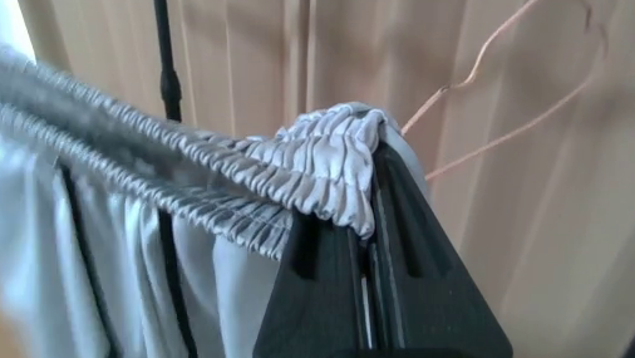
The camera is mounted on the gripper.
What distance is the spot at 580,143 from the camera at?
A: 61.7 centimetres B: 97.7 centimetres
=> A: 61.7 centimetres
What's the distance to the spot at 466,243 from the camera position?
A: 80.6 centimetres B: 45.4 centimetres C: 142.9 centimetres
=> A: 80.6 centimetres
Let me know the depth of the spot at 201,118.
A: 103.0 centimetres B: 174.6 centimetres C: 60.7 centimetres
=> A: 103.0 centimetres
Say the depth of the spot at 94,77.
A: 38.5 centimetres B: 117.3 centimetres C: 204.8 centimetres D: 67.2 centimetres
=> B: 117.3 centimetres
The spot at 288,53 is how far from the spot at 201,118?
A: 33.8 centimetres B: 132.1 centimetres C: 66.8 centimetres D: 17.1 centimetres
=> A: 33.8 centimetres
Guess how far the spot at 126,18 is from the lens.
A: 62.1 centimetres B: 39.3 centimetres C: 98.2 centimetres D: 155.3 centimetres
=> C: 98.2 centimetres
